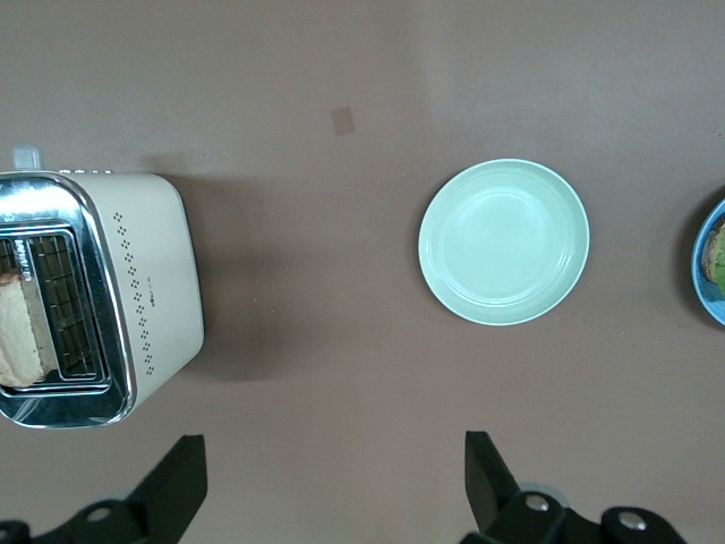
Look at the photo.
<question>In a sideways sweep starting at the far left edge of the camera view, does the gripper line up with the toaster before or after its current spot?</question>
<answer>before</answer>
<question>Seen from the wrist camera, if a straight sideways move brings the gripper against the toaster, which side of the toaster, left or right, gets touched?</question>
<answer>right</answer>
